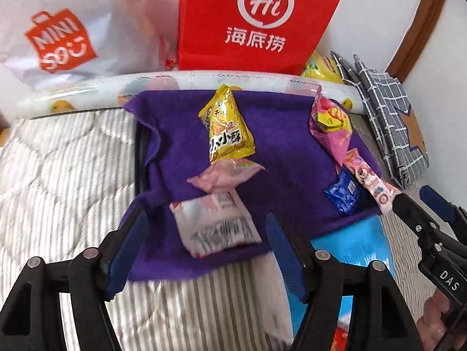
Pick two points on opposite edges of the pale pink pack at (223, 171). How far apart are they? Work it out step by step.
Actual span ≈ 3.2 cm
Edge pixels: (217, 160), (234, 188)
Apparent span = √((234 - 217)² + (188 - 160)²) = 33 px
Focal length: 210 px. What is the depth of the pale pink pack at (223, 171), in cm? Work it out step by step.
Depth = focal length · actual span / apparent span = 210 · 3.2 / 33 = 20.4 cm
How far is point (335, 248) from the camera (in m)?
0.15
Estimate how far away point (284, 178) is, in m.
0.25
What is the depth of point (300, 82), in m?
0.30
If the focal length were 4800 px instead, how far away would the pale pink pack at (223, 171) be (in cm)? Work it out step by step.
Depth = focal length · actual span / apparent span = 4800 · 3.2 / 33 = 465.5 cm
